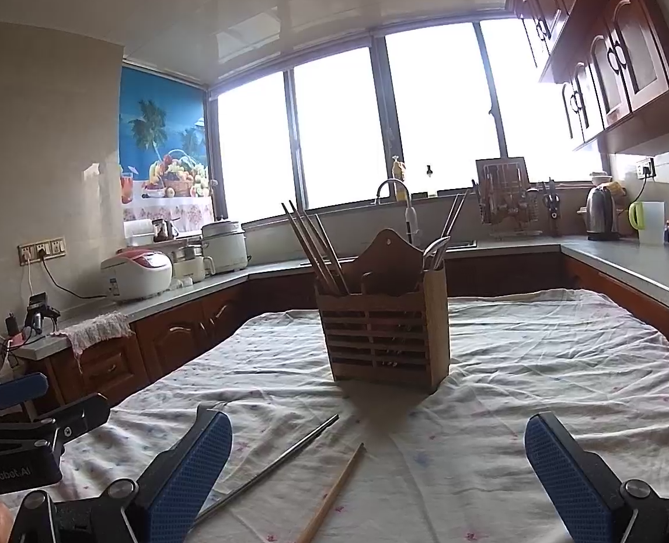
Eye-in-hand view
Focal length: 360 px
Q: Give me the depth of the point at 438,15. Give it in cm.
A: About 186.1 cm.
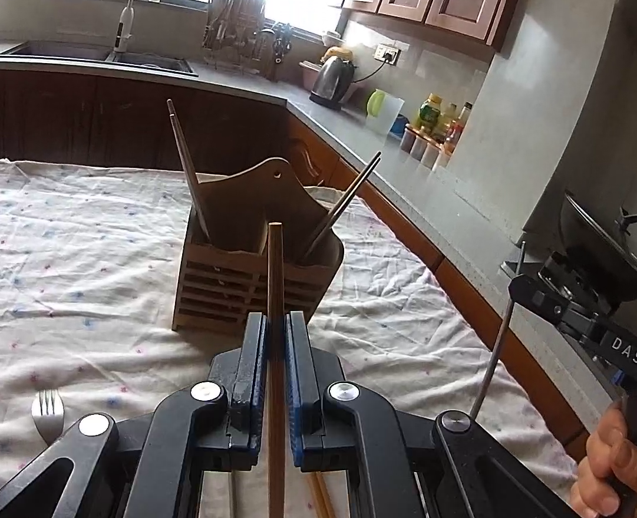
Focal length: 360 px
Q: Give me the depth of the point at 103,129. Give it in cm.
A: About 106.7 cm.
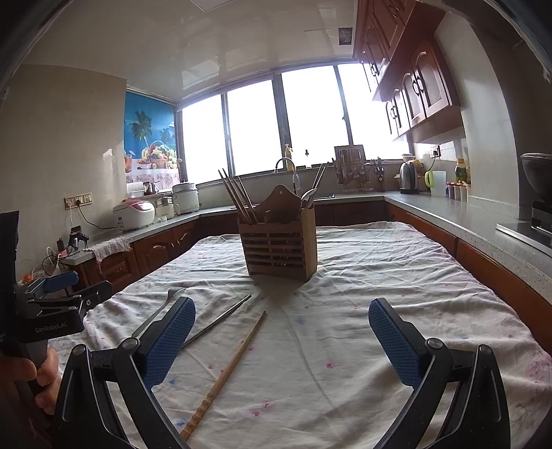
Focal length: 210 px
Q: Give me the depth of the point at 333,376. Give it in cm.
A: About 17.6 cm.
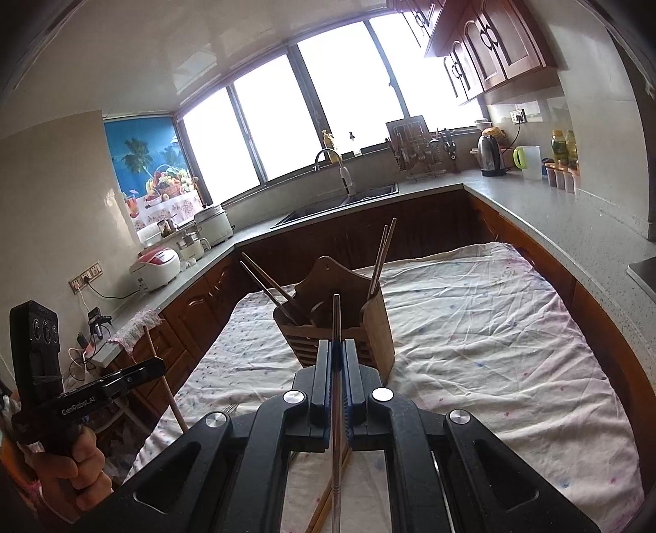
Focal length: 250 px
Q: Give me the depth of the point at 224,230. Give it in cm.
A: About 183.7 cm.
